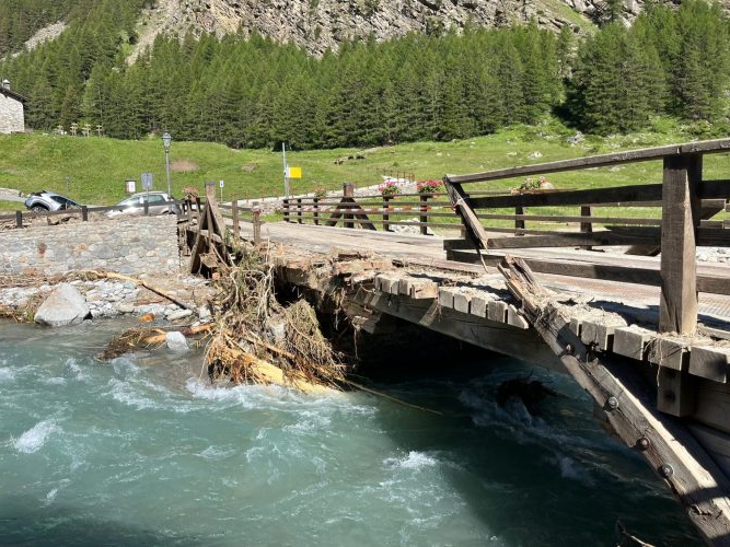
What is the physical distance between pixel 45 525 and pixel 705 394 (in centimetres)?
658

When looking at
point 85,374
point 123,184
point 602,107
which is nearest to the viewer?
point 85,374

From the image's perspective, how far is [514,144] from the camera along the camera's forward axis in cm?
7174

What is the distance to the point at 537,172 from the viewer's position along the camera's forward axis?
212 inches

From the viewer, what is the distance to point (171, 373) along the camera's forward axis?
11709 millimetres

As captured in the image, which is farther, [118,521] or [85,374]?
[85,374]

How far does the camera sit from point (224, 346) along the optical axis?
10.9m

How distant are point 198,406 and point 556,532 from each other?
19.7 feet

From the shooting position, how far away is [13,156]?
5320 centimetres

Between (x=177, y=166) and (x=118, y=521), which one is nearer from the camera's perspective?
(x=118, y=521)

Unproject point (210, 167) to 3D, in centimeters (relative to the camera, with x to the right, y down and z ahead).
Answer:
(-1426, -975, 5640)

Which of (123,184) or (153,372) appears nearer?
(153,372)

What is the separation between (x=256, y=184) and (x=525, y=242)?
47.6m

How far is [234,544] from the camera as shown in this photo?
20.5 feet

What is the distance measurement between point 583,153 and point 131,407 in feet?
193

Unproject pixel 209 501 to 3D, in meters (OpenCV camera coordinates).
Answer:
(-1.80, 2.64, 7.07)

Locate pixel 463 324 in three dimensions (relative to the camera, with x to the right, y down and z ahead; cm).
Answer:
(111, 57, 687)

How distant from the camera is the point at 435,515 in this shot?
6.66 meters

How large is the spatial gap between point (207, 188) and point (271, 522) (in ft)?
42.8

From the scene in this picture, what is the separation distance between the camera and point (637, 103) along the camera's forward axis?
78.8 meters

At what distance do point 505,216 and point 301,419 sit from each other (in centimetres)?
501

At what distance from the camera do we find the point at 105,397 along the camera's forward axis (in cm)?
1040

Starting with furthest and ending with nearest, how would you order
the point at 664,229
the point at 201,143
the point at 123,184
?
the point at 201,143 > the point at 123,184 > the point at 664,229
